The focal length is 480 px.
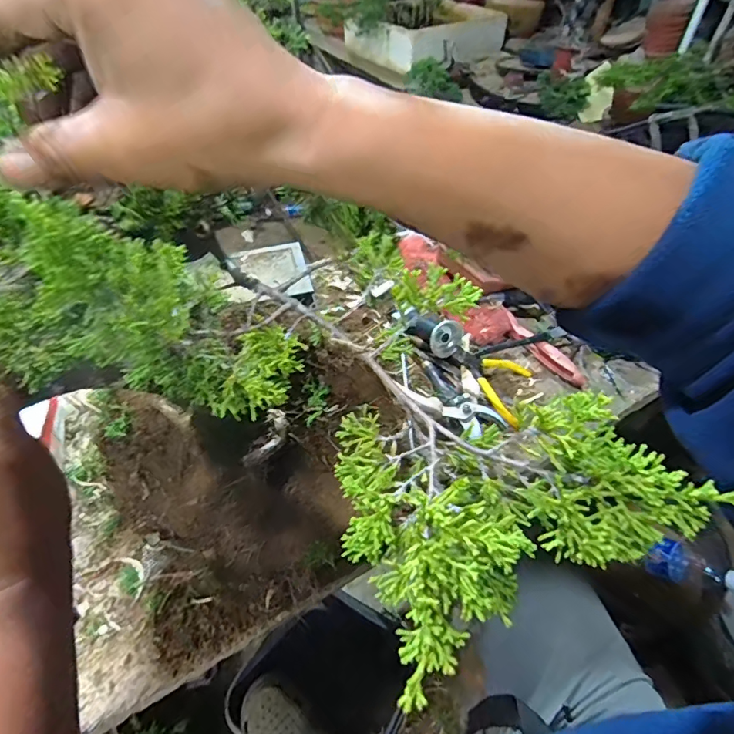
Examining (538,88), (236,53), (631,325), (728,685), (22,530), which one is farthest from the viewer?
(538,88)

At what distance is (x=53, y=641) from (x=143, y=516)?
0.173 meters

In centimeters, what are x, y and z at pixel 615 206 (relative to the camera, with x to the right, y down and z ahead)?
(11.0, -7.1, 21.1)

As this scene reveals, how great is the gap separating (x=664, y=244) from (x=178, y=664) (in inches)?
18.81

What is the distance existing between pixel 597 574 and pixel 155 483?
0.783 meters

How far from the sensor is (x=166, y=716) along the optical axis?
0.829m

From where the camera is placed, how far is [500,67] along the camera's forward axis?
4.440 feet

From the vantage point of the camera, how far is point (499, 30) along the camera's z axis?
1.547 meters

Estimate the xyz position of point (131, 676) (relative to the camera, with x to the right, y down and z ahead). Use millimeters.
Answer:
(-203, 266, 409)

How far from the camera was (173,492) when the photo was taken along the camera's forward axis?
1.243 ft

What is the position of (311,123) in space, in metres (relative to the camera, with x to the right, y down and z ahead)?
(-0.021, -0.093, 0.182)

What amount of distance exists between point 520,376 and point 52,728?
1.860 ft

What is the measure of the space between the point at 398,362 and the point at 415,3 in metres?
1.553

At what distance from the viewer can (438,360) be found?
0.638m

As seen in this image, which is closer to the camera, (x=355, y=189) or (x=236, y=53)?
(x=236, y=53)

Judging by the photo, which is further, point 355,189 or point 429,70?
point 429,70

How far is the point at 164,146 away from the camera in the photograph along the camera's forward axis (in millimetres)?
174

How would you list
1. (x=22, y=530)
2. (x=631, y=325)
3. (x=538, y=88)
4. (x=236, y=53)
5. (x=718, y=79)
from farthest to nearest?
1. (x=538, y=88)
2. (x=718, y=79)
3. (x=631, y=325)
4. (x=22, y=530)
5. (x=236, y=53)

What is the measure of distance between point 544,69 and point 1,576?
150.6 centimetres

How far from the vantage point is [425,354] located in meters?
0.647

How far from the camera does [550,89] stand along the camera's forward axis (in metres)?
1.201

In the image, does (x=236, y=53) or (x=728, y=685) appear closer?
(x=236, y=53)

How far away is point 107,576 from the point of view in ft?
1.521
